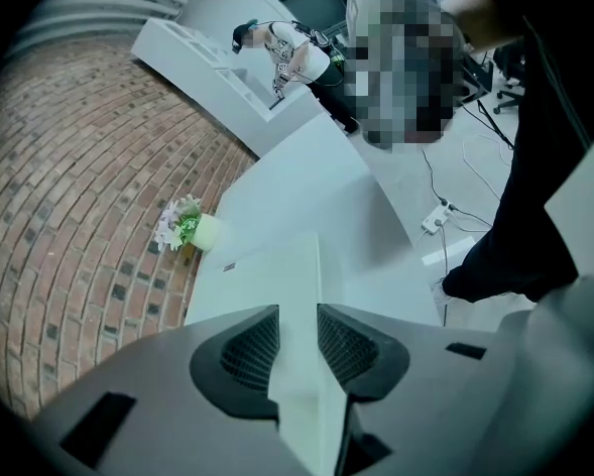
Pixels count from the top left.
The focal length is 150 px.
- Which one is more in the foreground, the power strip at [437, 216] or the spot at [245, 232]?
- Pretty sure it's the spot at [245, 232].
